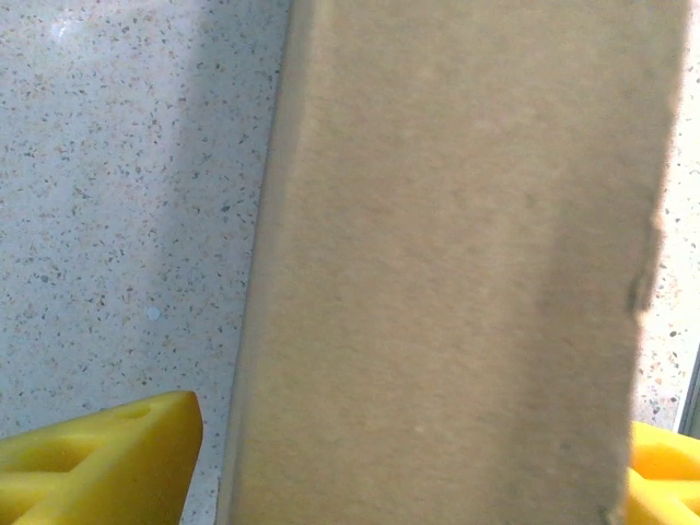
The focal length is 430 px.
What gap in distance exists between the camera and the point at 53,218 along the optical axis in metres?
0.249

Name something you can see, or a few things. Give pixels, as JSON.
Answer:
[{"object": "cardboard panel", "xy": [459, 263]}]

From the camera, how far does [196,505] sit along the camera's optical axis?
236mm

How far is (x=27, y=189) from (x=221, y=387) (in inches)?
6.54

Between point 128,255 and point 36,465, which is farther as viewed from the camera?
point 128,255

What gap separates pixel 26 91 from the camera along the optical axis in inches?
9.96

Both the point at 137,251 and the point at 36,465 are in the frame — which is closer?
the point at 36,465

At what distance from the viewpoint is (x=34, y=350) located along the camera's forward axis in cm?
24.8

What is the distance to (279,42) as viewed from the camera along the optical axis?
0.779 feet

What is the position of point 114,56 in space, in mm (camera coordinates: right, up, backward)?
(-139, 121, -248)

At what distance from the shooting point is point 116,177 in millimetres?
246

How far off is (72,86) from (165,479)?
0.849 ft

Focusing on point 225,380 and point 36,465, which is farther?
point 225,380

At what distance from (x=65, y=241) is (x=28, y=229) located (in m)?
0.025

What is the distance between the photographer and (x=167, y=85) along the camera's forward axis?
0.244 metres

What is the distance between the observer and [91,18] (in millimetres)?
250

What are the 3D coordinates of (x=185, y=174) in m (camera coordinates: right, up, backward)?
(-0.094, 0.050, -0.241)

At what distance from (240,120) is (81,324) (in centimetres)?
15.0
